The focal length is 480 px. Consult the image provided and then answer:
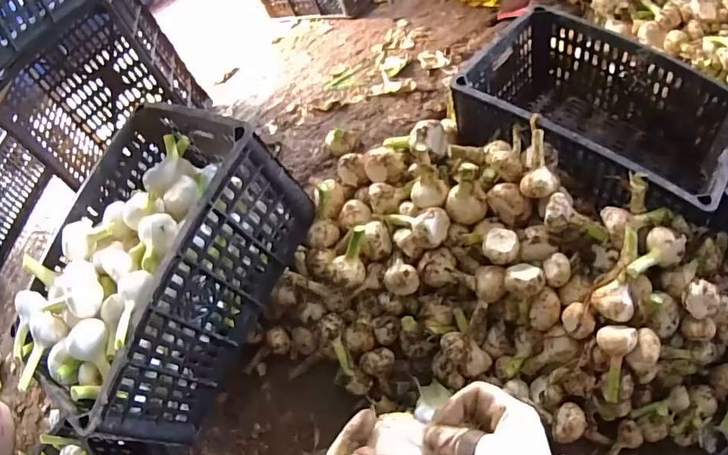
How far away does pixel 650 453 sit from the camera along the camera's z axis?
55.6 cm

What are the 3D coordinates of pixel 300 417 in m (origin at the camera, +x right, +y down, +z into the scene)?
(-0.112, 0.315, 0.762)

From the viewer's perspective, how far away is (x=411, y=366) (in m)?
0.713

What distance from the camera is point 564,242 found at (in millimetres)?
628

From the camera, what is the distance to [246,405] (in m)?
0.767

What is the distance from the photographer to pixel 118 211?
656 millimetres

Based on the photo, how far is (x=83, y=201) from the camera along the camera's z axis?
681 millimetres

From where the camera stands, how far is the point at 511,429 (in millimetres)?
318

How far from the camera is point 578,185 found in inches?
27.53

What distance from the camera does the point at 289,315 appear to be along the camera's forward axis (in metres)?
0.782

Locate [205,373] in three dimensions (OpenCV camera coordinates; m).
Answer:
(-0.237, 0.204, 0.656)

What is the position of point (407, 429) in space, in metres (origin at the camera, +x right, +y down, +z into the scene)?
(0.033, 0.154, 0.344)
